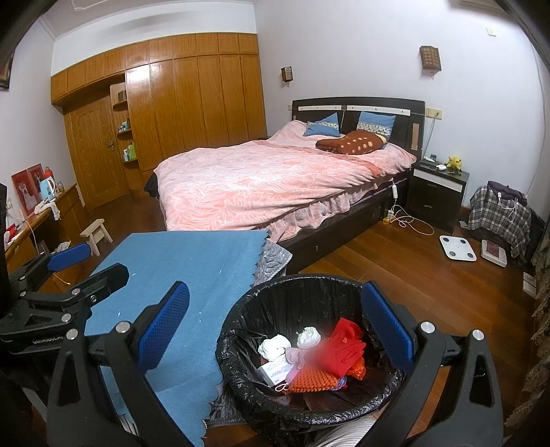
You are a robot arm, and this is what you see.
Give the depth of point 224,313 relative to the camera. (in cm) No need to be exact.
The estimated depth of point 224,313 from the camera is 41 centimeters.

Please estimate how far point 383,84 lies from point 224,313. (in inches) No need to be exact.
As the crow flies, point 383,84 to point 224,313 is 93 inches.

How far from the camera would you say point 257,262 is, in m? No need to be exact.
Looking through the camera, point 257,262 is about 0.56 meters away.

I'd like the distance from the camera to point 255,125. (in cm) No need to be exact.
The depth of point 255,125 is 348 centimeters.

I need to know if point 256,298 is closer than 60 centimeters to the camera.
Yep

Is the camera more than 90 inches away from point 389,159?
Nope

